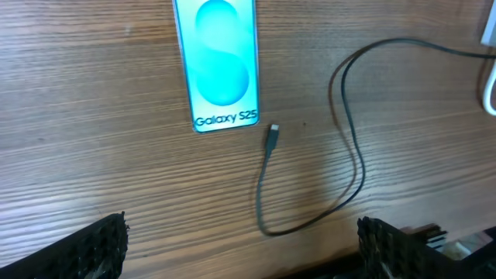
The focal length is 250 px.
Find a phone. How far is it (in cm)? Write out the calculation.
Location: (215, 25)
Endpoints: (183, 66), (256, 62)
Size in the image = √((256 − 183)² + (66 − 62)²) = 73 px
Physical size ≈ 6.9 cm
Distance = focal length × physical size / size in the image = 250 × 6.9 / 73 = 23.6 cm
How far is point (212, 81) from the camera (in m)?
0.239
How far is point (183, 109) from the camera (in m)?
0.249
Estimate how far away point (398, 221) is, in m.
0.425
